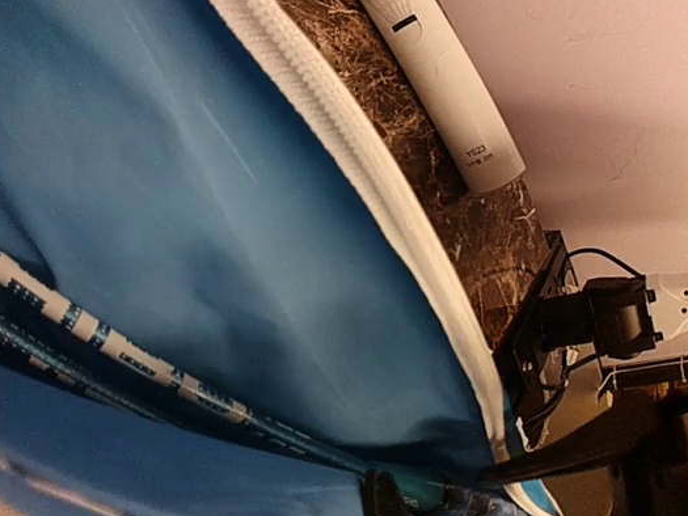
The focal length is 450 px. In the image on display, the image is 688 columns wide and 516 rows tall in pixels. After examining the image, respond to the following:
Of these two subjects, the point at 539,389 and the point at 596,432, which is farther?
the point at 539,389

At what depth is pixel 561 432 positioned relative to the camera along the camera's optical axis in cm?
52.1

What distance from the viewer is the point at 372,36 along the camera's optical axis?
0.402 meters

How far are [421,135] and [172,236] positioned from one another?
349 mm

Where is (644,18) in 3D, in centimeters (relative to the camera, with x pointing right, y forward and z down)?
(40.9, 45.9, -32.6)

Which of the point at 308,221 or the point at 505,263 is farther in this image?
the point at 505,263

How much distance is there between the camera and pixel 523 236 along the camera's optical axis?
1.796 ft

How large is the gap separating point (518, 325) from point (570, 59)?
15.42 inches

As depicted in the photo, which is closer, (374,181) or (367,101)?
(374,181)

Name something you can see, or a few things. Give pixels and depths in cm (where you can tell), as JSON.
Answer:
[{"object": "blue fabric", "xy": [207, 198], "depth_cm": 10.7}, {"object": "racket shaft", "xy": [76, 322]}]

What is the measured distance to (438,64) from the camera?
0.386 meters

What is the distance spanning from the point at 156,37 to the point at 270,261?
6.3 cm

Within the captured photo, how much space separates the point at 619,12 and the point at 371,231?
2.015 ft

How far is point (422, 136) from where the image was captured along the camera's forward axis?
0.419 metres

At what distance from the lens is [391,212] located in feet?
0.364

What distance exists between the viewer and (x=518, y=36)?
0.576 metres

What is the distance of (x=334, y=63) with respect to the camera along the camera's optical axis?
1.140 feet

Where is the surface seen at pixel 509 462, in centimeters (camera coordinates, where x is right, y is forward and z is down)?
(6.7, 16.4, 8.5)
